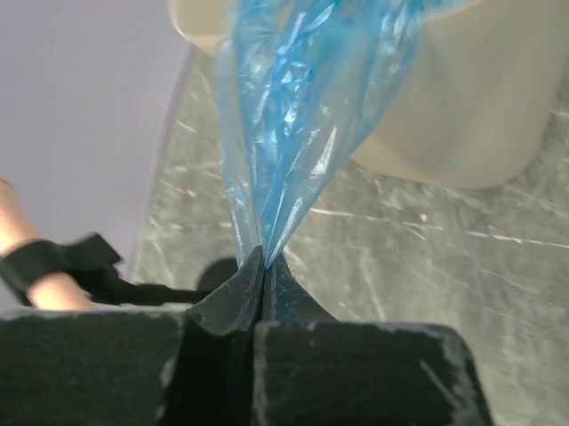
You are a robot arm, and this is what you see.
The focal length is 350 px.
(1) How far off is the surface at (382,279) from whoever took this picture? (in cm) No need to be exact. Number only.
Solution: 37
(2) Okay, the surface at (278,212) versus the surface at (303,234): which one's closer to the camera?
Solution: surface at (278,212)
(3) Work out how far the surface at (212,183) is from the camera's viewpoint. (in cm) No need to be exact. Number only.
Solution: 54
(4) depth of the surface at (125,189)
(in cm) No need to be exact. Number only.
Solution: 62
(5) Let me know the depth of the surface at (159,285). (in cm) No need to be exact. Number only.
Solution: 38
